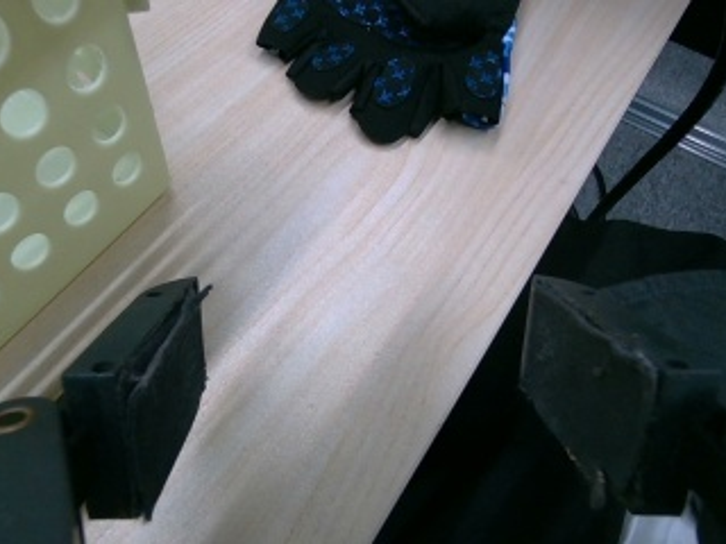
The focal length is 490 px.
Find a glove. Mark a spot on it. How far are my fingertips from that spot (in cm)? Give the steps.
Where the fingertips would meet: pixel (368, 304), depth ≈ 11.4 cm
Glove: pixel (425, 71), depth ≈ 16.2 cm
Forward = object depth - fingertip depth = 16.2 - 11.4 = 4.8 cm
Right of the fingertips ≈ 2.3 cm
Down from the fingertips ≈ -7.4 cm
Straight-line distance = √(forward² + right² + down²) = √(4.8² + 2.3² + (-7.4)²) = 9.1 cm
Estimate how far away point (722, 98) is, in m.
1.33
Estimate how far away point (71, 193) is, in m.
0.11
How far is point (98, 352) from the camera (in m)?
0.07
